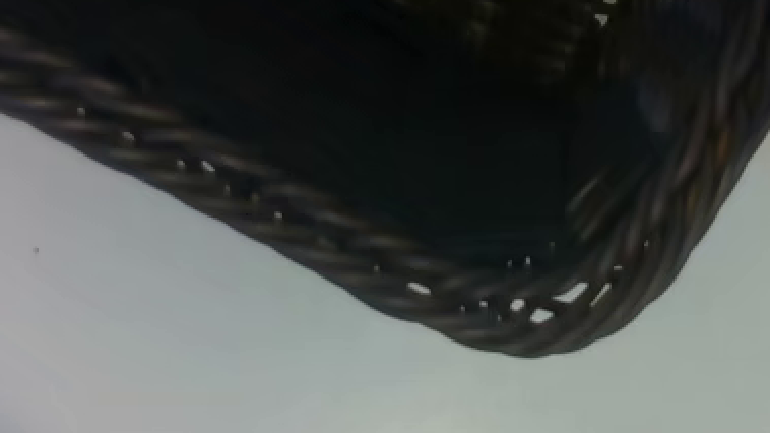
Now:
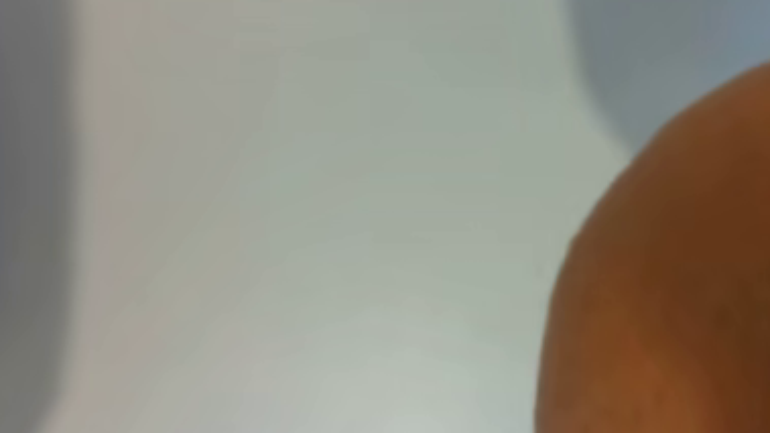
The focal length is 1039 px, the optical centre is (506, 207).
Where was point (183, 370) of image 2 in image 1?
out of view
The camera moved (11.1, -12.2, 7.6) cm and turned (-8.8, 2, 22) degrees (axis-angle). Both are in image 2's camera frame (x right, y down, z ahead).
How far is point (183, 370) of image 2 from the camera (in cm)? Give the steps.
In image 1: out of view, so can't triangulate
Estimated depth ≈ 21.1 cm
